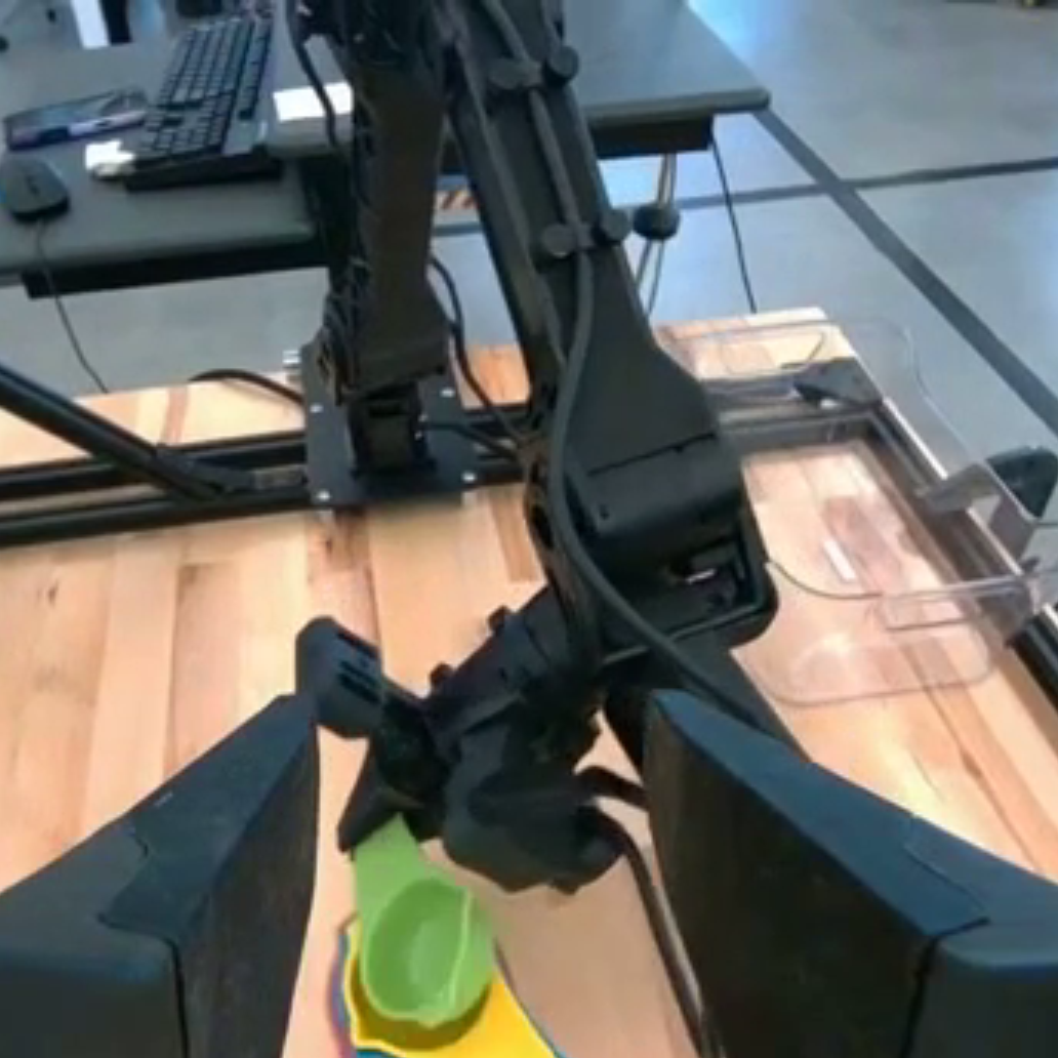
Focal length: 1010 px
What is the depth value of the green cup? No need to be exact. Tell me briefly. Relative to the camera, the green cup sits at a depth of 453 mm.
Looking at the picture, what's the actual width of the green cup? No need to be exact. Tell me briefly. In reality, the green cup is 58 mm wide.
